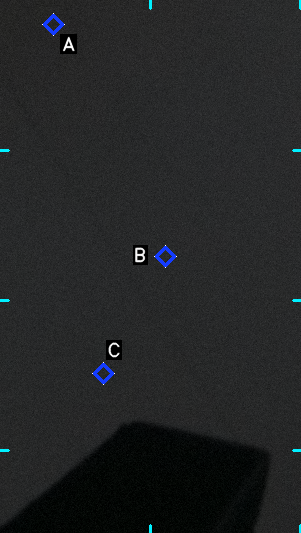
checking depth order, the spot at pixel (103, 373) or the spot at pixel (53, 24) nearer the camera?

spot at pixel (53, 24)

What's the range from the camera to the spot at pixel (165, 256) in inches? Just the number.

12.3

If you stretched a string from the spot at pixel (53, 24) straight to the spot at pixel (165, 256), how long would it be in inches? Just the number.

4.8

